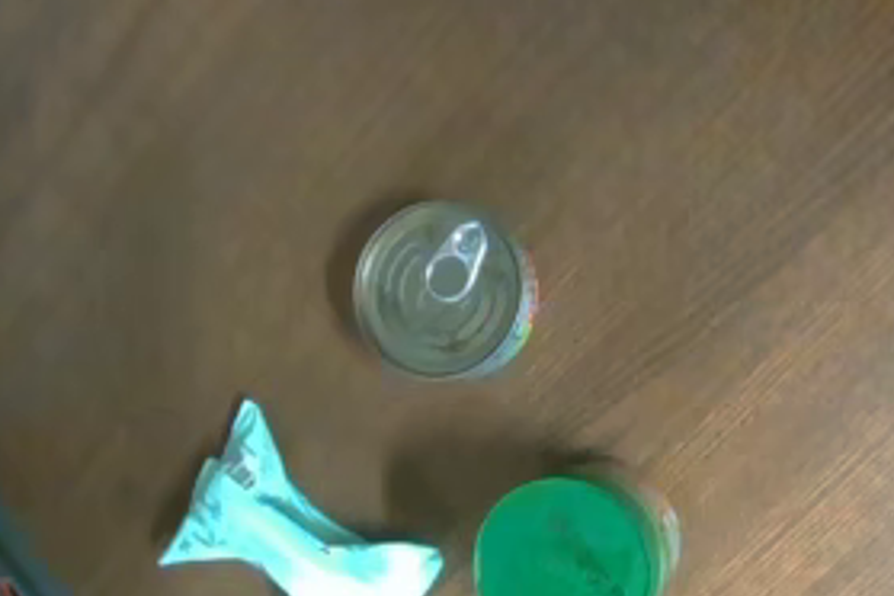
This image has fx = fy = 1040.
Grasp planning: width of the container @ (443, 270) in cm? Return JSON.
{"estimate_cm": 8.0}
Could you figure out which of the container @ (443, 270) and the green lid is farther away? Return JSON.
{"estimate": "container"}
